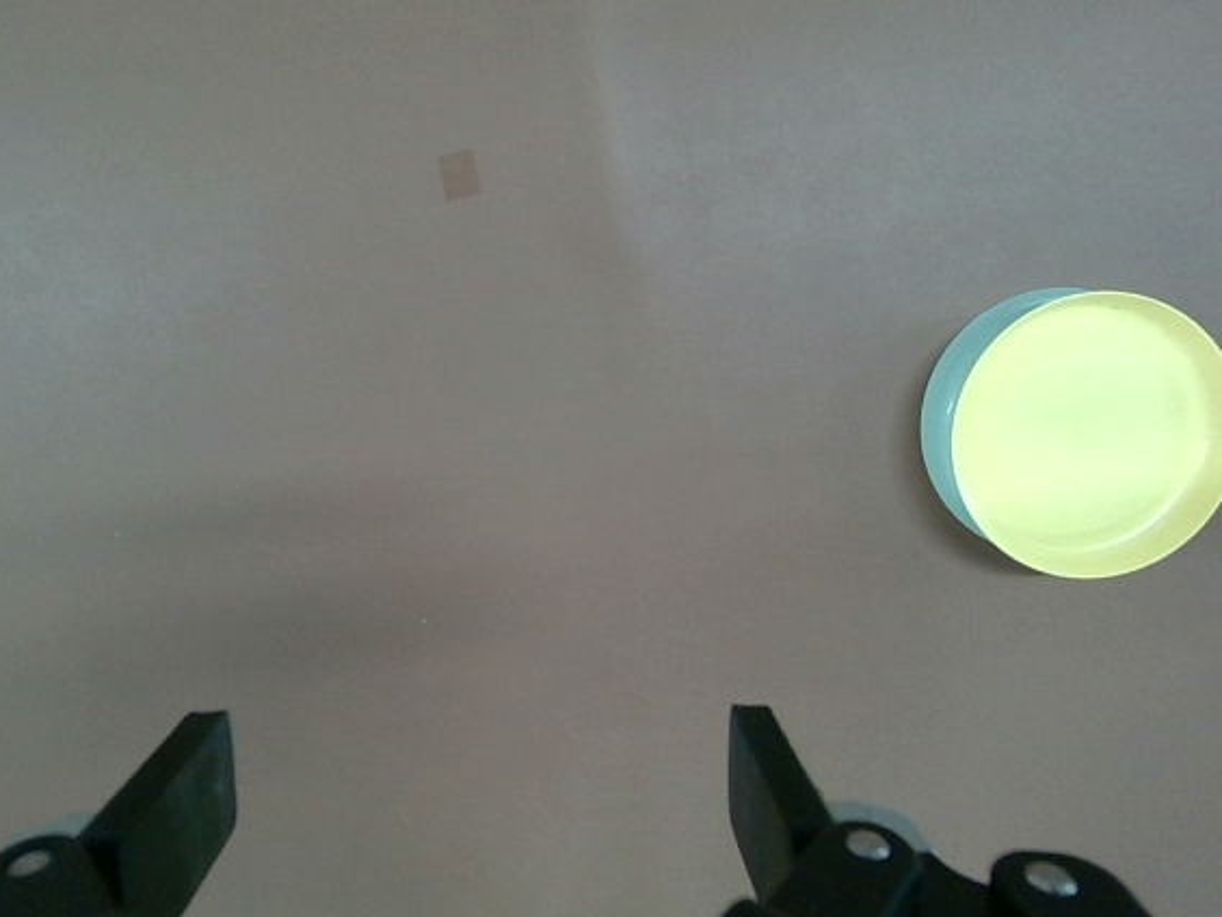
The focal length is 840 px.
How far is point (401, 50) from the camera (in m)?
0.538
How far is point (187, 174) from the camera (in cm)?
54.9
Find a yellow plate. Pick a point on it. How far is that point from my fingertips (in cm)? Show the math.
Where the fingertips would meet: pixel (484, 724), depth ≈ 16.4 cm
Yellow plate: pixel (1088, 407), depth ≈ 54.5 cm
Ahead = object depth - fingertip depth = 54.5 - 16.4 = 38.1 cm
Right of the fingertips ≈ 37.3 cm
Down from the fingertips ≈ -6.2 cm
Total distance = sqrt(ahead^2 + right^2 + down^2) = sqrt(38.1^2 + 37.3^2 + (-6.2)^2) = 53.7 cm
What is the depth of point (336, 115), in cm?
54.3
